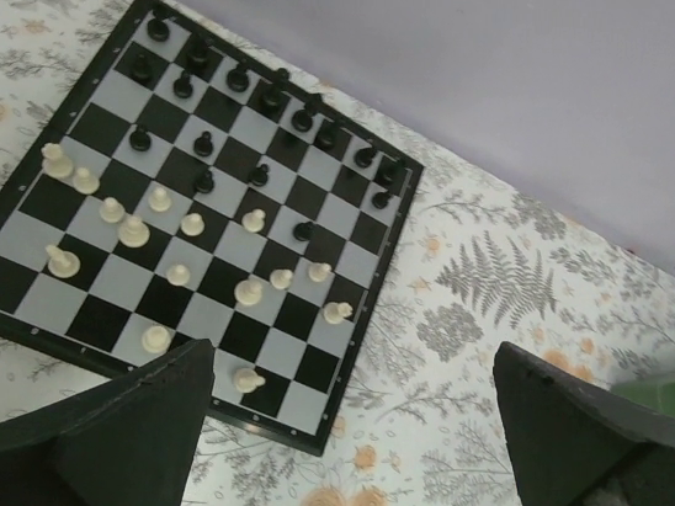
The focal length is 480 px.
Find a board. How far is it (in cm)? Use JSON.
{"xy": [88, 320], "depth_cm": 32.3}
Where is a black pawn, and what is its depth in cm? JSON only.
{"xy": [202, 145], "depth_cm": 37.1}
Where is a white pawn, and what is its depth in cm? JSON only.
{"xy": [63, 265], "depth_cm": 30.9}
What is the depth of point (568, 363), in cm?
52.2
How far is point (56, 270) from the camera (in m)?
0.31
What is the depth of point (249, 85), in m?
0.40
